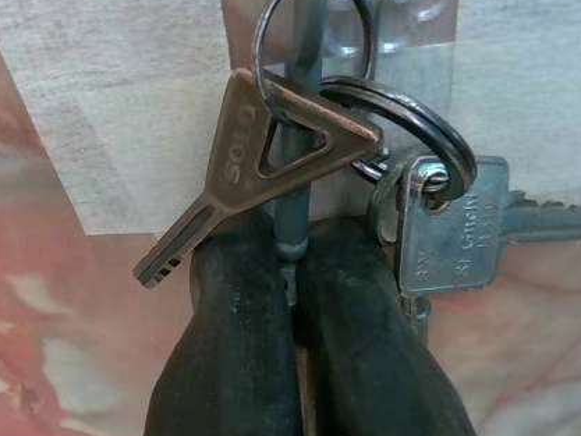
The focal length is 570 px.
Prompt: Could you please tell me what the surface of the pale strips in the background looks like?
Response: The pale strips have a whitish-grey surface with a fine, streaky texture.

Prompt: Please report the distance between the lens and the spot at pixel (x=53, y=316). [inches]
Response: 5in

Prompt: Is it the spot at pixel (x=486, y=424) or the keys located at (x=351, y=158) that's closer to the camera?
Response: the keys located at (x=351, y=158)

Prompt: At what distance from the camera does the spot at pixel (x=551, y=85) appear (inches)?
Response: 4in

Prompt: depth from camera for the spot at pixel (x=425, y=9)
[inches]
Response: 3in

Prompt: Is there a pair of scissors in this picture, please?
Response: No, there isn't.

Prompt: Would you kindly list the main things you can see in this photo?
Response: There are metal keys on rings, a thin rod they hang from, dark gripper fingers, and a pinkish background with pale strips.

